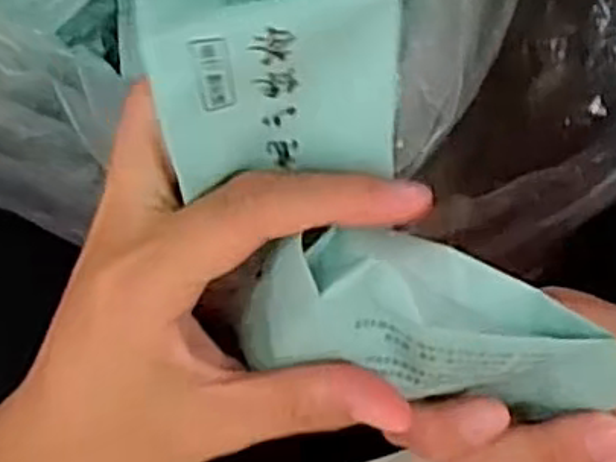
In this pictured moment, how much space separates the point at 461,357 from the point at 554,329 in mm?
28

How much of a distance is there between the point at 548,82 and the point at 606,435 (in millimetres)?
349

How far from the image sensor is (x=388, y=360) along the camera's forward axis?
238 millimetres

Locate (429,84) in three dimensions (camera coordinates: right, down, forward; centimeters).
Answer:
(7.0, -8.4, 49.6)

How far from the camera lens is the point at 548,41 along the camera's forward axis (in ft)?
1.847

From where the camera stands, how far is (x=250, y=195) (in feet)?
0.721

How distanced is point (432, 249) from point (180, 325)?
7.0 cm

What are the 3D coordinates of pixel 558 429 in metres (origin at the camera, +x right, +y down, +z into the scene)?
(0.075, 0.059, 0.264)

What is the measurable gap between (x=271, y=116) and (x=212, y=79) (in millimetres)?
22

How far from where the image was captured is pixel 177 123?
0.203m

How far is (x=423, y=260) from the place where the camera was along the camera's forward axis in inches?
9.10

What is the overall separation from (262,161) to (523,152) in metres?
0.395

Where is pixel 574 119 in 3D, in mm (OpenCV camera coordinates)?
(174, -73, 560)

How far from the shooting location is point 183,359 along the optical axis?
24.0 centimetres

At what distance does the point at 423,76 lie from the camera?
49.5 centimetres

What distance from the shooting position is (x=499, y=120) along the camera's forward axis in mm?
594

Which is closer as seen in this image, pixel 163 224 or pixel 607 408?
pixel 163 224

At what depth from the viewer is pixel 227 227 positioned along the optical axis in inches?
8.85

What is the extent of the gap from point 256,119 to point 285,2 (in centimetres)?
3.5
